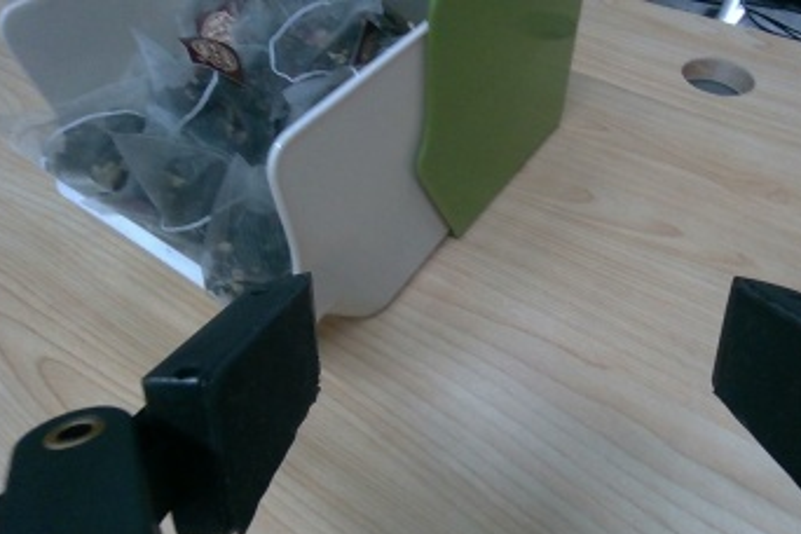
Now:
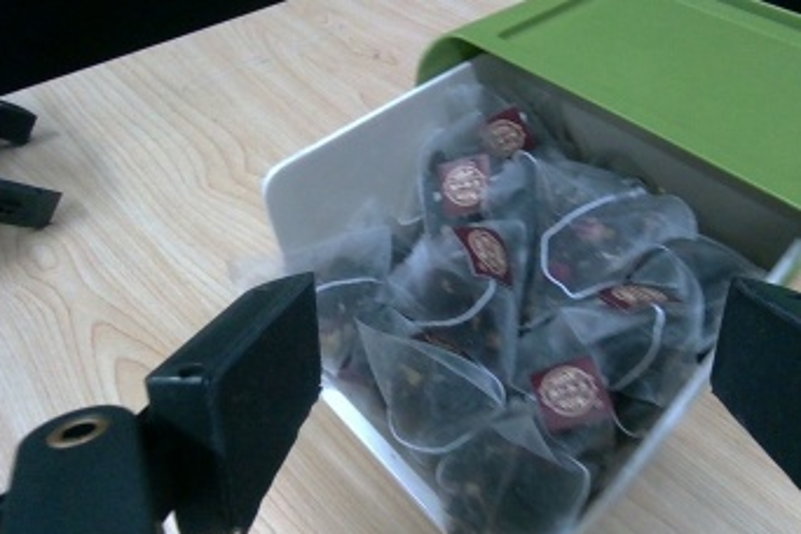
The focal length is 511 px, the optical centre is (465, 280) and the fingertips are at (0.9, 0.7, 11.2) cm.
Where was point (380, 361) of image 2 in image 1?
[139, 166]
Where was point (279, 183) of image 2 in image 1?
[17, 20]
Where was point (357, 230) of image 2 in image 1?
[123, 80]
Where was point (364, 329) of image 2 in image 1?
[116, 137]
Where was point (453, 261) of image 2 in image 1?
[189, 69]
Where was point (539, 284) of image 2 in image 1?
[272, 82]
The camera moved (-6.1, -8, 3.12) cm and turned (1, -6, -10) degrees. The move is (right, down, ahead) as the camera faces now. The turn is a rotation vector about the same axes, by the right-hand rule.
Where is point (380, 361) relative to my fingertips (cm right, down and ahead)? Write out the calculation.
Same point in image 1: (139, 166)
Lens distortion: small
Corrected for the turn = (139, 166) rotated by (-1, 6, 10) degrees = (233, 134)
Shift in y = 134 - 361 = -227 px
Pixels from centre = 134 - 280 = -146 px
Depth = (focal length * move down - pixels from centre * move ahead) / shift = (511 * (-8) - (-146) * 3.12) / (-227) = (-4088 - (-455.52)) / (-227) = -3632.48 / (-227) = 16.0 cm
Right of the camera = (x - centre x) * depth / focal length = (380 - 465) * 16.0 / 511 = -2.7 cm
Down from the camera = (y - centre y) * depth / focal length = (361 - 280) * 16.0 / 511 = 2.5 cm
Offset = (right, down, depth) - fingertips = (-2.7, 2.5, 16.0) - (0.9, 0.7, 11.2) = (-3.6, 1.8, 4.8) cm
Between the fingers? no
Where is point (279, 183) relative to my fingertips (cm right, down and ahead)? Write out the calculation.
Same point in image 1: (17, 20)
Lens distortion: small
Corrected for the turn = (17, 20) rotated by (-1, 6, 10) degrees = (152, -13)
Shift in y = -13 - 183 = -196 px
Pixels from centre = -13 - 280 = -293 px
Depth = (focal length * move down - pixels from centre * move ahead) / shift = (511 * (-8) - (-293) * 3.12) / (-196) = (-4088 - (-914.16)) / (-196) = -3173.84 / (-196) = 16.2 cm
Right of the camera = (x - centre x) * depth / focal length = (279 - 465) * 16.2 / 511 = -5.9 cm
Down from the camera = (y - centre y) * depth / focal length = (183 - 280) * 16.2 / 511 = -3.1 cm
Offset = (right, down, depth) - fingertips = (-5.9, -3.1, 16.2) - (0.9, 0.7, 11.2) = (-6.8, -3.8, 5.0) cm
Between the fingers? no
